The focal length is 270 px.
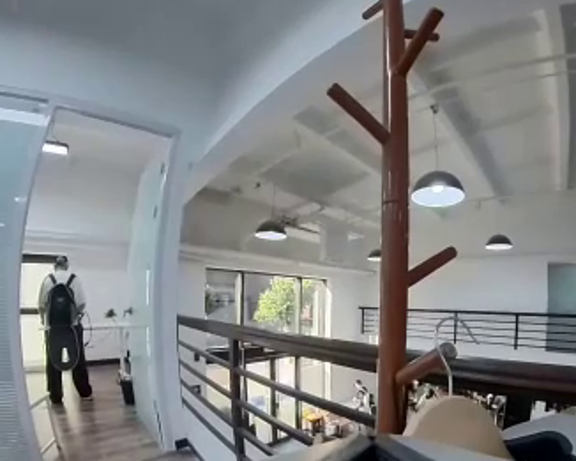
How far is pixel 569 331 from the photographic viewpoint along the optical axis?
304.8 centimetres

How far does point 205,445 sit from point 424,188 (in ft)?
9.03

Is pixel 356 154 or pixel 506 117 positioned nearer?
pixel 506 117

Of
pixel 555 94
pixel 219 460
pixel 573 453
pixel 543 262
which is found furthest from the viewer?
pixel 543 262

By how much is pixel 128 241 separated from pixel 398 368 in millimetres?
4623

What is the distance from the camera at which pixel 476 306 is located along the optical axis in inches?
184.99

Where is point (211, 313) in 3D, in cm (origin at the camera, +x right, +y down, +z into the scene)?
(-163.8, 163.6, 546.8)

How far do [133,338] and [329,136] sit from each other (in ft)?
10.87

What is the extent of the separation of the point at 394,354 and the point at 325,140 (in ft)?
12.91

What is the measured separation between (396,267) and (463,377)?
436 millimetres

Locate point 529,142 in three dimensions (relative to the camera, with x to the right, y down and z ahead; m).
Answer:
(3.340, -1.567, 2.986)

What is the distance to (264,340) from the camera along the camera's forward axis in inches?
47.62

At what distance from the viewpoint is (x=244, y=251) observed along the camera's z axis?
18.078 ft

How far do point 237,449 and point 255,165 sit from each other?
13.413 ft

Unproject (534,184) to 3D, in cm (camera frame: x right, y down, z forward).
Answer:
(437.2, -117.3, 372.9)

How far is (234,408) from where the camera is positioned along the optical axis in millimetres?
1334

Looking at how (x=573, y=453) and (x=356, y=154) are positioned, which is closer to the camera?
(x=573, y=453)

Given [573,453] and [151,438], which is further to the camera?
[151,438]

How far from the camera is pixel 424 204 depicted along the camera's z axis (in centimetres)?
247.4

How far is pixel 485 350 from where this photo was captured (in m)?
4.23

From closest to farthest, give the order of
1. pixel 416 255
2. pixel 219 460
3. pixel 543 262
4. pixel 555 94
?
pixel 219 460 < pixel 555 94 < pixel 543 262 < pixel 416 255

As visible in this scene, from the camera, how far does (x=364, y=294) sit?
7.31 m

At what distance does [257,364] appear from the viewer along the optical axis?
19.599 ft
